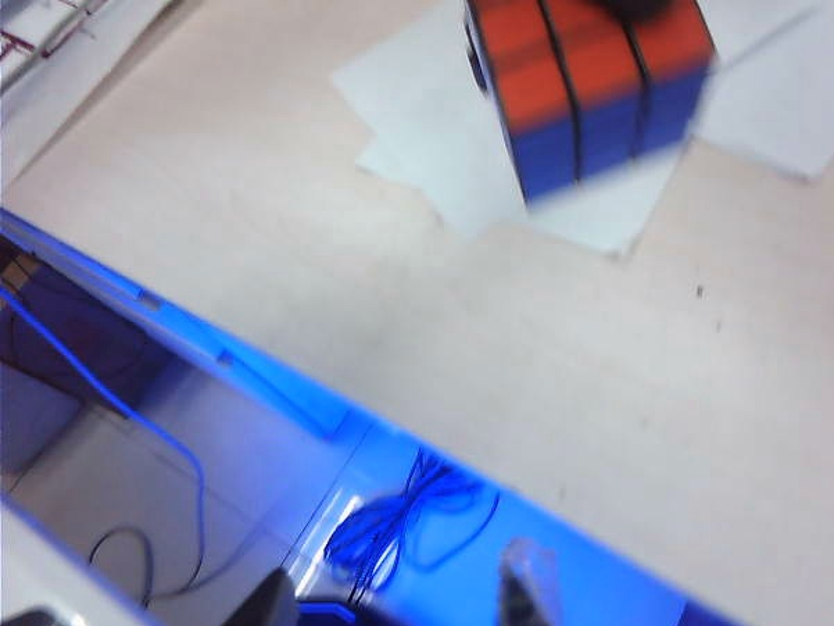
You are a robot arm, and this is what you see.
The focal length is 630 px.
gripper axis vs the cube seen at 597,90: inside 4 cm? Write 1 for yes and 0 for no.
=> 0
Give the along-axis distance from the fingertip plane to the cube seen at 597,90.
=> roughly 12.2 cm
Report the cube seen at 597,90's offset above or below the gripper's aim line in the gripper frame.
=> up by 4.7 cm
